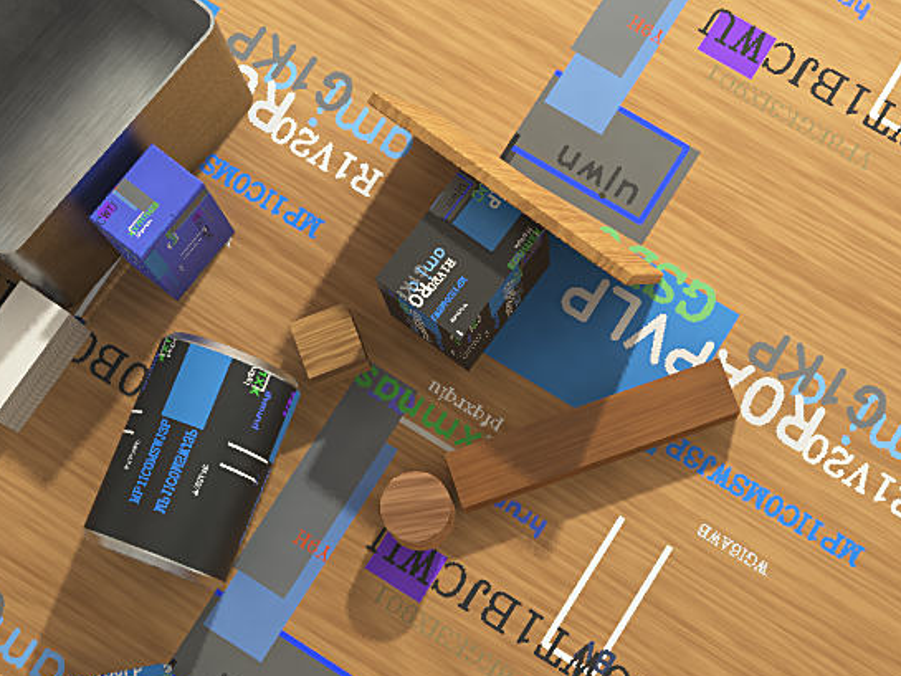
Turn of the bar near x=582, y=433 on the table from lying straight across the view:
19 degrees
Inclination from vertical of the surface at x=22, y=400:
0 degrees
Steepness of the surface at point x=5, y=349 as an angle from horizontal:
0 degrees
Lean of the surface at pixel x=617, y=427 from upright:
90 degrees
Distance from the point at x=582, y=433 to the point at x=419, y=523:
3.7 inches
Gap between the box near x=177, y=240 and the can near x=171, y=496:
1.1 inches
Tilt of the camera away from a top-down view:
13 degrees
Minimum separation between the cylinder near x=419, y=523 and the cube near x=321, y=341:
2.5 inches
